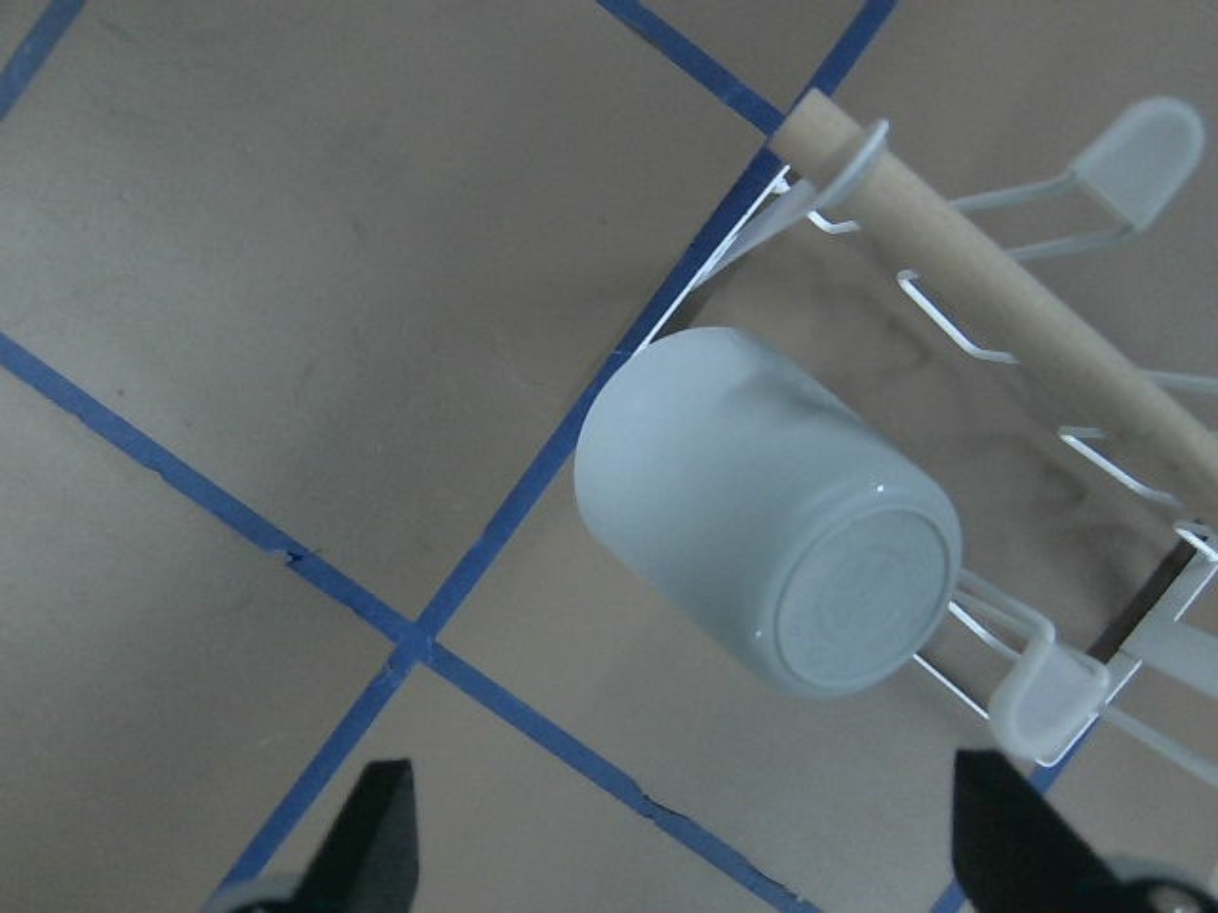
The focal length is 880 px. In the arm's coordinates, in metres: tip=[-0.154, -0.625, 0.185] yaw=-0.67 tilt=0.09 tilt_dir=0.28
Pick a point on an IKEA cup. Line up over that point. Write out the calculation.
IKEA cup: at (729, 476)
Where the gripper would land: (621, 602)
Error right in the image ≈ 0.016 m
Error up in the image ≈ 0.054 m
Image right, in the arm's axes = (cos(yaw), sin(yaw)) = (cos(-0.67), sin(-0.67)) = (0.784, -0.621)
Image up, in the arm's axes = (-sin(yaw), cos(yaw)) = (0.621, 0.784)
Move = error right * image right + error up * image up = 0.016 * (0.784, -0.621) + 0.054 * (0.621, 0.784) = (0.046, 0.032) m
New position = tip + move = (-0.154, -0.625) + (0.046, 0.032) = (-0.108, -0.593) m
Distance to move = sqrt(0.046^2 + 0.032^2) = 0.056 m
Lined up already (within 0.02 m)? 0.056 >= 0.02, so no
